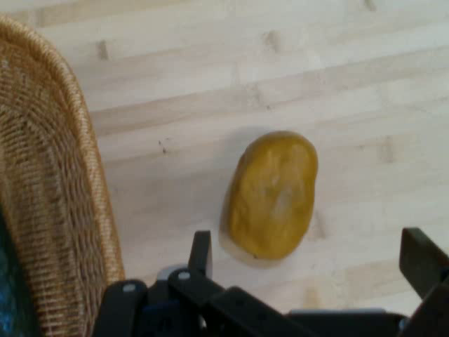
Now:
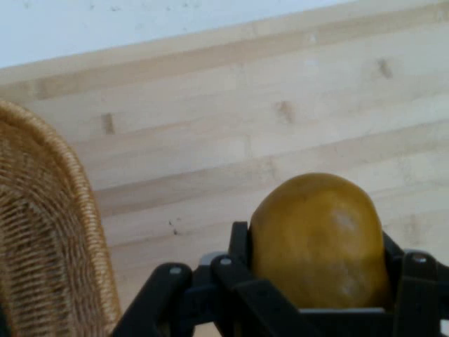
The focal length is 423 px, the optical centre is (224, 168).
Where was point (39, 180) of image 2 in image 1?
[37, 100]
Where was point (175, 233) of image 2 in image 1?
[164, 152]
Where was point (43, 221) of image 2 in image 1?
[41, 138]
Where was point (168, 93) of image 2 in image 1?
[160, 23]
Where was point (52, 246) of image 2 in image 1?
[49, 161]
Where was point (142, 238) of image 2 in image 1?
[134, 155]
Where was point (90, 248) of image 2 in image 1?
[83, 147]
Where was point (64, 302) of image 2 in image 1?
[60, 211]
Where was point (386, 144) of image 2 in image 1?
[367, 71]
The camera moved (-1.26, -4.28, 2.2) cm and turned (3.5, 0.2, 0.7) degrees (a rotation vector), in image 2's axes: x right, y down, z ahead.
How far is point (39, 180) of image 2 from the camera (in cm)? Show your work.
Match in image 1: (37, 100)
Lens distortion: small
Corrected for the turn = (37, 100) rotated by (-3.5, -0.2, -0.7) degrees = (36, 128)
Shift in y = 128 − 180 = -52 px
Pixels from centre = 128 − 168 = -40 px
Depth = (focal length × move down − pixels from centre × move ahead) / shift = (423 × (-4.28) − (-40) × 2.2) / (-52) = (-1810.44 − (-88)) / (-52) = -1722.44 / (-52) = 33.1 cm
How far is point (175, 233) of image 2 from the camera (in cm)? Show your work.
Match in image 1: (164, 152)
Lens distortion: small
Corrected for the turn = (164, 152) rotated by (-3.5, -0.2, -0.7) degrees = (162, 179)
Shift in y = 179 − 233 = -54 px
Pixels from centre = 179 − 168 = 11 px
Depth = (focal length × move down − pixels from centre × move ahead) / shift = (423 × (-4.28) − 11 × 2.2) / (-54) = (-1810.44 − 24.2) / (-54) = -1834.64 / (-54) = 34.0 cm
